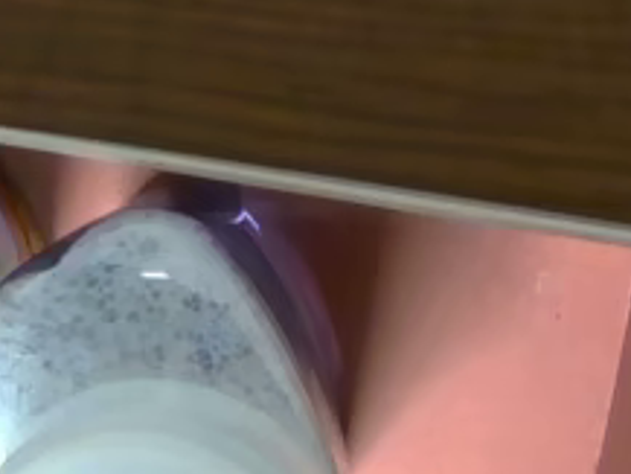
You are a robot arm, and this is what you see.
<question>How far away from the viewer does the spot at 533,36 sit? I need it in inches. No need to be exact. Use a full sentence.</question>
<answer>The depth of the spot at 533,36 is 8 in.</answer>
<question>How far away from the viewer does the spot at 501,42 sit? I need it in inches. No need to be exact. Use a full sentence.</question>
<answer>The depth of the spot at 501,42 is 8 in.</answer>
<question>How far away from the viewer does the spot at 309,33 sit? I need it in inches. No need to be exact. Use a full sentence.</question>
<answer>The depth of the spot at 309,33 is 8 in.</answer>
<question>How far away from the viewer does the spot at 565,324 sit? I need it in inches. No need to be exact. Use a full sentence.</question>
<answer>The depth of the spot at 565,324 is 9 in.</answer>
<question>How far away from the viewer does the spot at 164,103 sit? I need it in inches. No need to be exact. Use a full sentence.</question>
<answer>The depth of the spot at 164,103 is 8 in.</answer>
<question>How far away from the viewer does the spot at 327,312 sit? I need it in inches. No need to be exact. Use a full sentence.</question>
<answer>The depth of the spot at 327,312 is 9 in.</answer>
